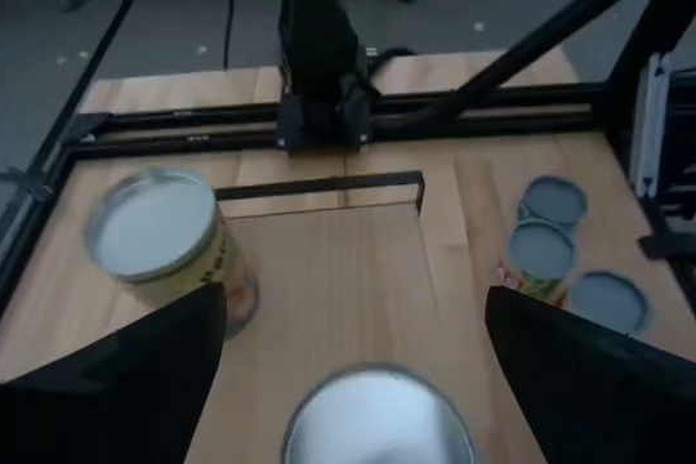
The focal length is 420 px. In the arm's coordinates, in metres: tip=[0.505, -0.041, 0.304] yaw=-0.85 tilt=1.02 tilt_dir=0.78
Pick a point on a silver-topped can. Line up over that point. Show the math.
Silver-topped can: at (552, 201)
Where the gripper would land: below the image
Gap right in the image ≈ 0.206 m
Gap up in the image ≈ 0.253 m
Image right, in the arm's axes = (cos(yaw), sin(yaw)) = (cos(-0.85), sin(-0.85)) = (0.660, -0.751)
Image up, in the arm's axes = (-sin(yaw), cos(yaw)) = (0.751, 0.660)
Move = gap right · image right + gap up · image up = 0.206 · (0.660, -0.751) + 0.253 · (0.751, 0.660) = (0.326, 0.012) m
Goal = tip + move = (0.505, -0.041) + (0.326, 0.012) = (0.831, -0.029) m
Length of the move = √(0.326² + 0.012²) = 0.326 m
Lined up before the move (within 0.02 m)? 0.326 ≥ 0.02, so no
